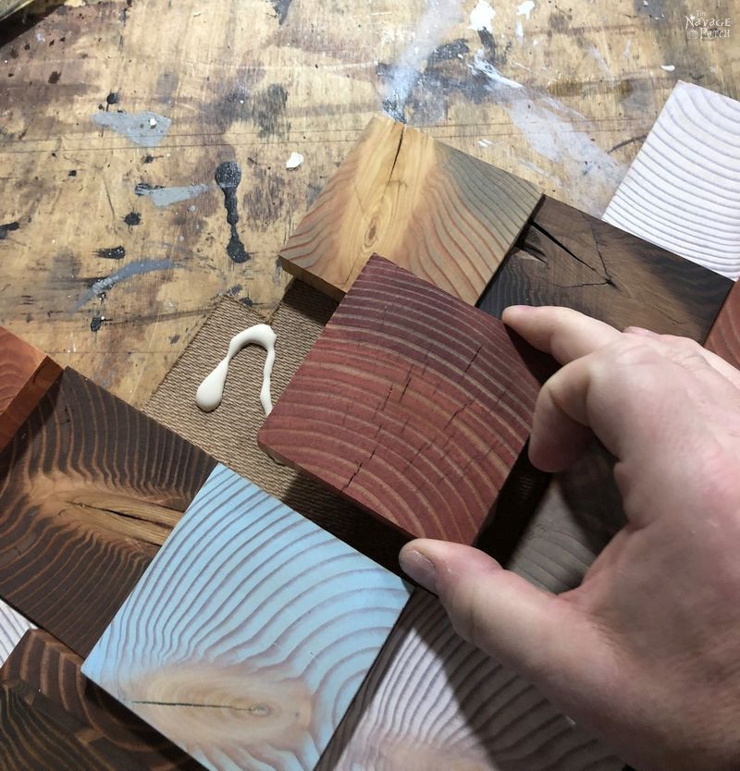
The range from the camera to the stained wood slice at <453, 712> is 32.0 centimeters.
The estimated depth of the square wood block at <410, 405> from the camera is 33.7 centimeters.
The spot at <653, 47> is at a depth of 47.9 centimeters.
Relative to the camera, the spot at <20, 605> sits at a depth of 33.9 centimeters.
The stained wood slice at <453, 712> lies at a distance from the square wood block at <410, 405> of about 10.8 centimeters.
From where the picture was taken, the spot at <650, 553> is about 27.2 centimeters away.
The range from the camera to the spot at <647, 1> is 48.8 centimeters.
